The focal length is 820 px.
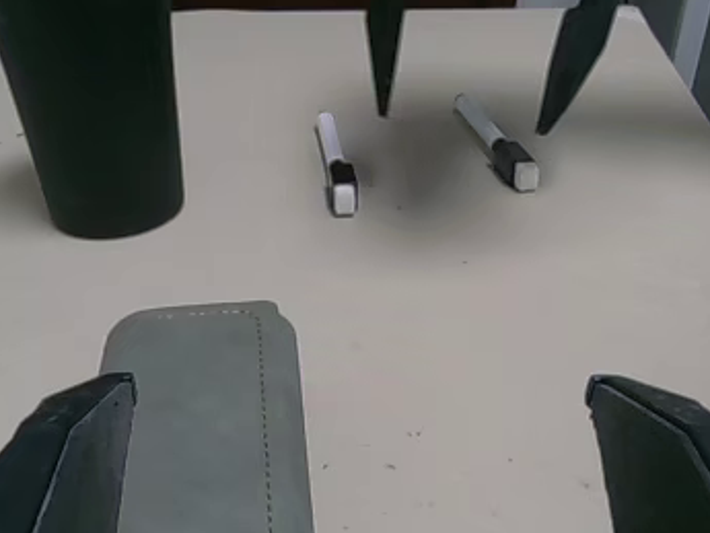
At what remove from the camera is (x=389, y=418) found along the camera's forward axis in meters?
0.237

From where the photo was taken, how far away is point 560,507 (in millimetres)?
207

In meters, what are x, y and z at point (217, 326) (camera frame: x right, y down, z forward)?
(-0.040, 0.017, 0.232)

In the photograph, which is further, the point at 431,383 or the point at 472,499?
the point at 431,383

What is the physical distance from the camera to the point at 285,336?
23.2cm

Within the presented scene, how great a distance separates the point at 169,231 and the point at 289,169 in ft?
0.252

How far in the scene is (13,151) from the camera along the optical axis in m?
0.424

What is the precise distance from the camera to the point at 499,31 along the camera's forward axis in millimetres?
589

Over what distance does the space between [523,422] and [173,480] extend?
0.106 metres

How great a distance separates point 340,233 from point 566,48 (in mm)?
110

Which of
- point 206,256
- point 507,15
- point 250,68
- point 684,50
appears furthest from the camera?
point 684,50

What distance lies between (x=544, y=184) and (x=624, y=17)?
0.302 metres

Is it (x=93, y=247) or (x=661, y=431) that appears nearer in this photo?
(x=661, y=431)

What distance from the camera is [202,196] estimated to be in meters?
0.371

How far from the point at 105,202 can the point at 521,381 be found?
182mm

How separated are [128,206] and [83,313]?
0.200 ft

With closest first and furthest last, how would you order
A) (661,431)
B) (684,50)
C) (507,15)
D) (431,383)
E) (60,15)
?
(661,431) < (431,383) < (60,15) < (507,15) < (684,50)

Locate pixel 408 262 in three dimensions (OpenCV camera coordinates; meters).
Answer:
(0.020, -0.001, 0.318)

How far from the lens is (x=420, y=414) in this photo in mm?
239

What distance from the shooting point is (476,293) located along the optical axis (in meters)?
0.298

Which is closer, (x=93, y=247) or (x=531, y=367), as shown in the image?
(x=531, y=367)

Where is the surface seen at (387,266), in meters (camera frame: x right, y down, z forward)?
(0.012, 0.000, 0.315)

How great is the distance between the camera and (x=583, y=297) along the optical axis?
294 millimetres
